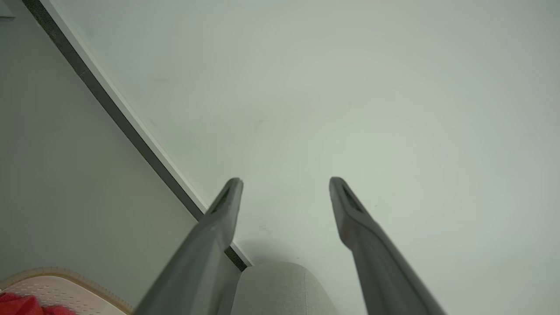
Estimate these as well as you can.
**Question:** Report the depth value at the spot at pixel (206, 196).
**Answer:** 70.6 cm

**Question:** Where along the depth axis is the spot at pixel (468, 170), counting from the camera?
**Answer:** 60.9 cm

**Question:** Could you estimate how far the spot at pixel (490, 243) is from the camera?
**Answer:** 74.7 cm

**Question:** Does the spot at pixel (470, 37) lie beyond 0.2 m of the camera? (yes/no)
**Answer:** yes

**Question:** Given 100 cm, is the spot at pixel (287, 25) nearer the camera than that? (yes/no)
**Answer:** yes

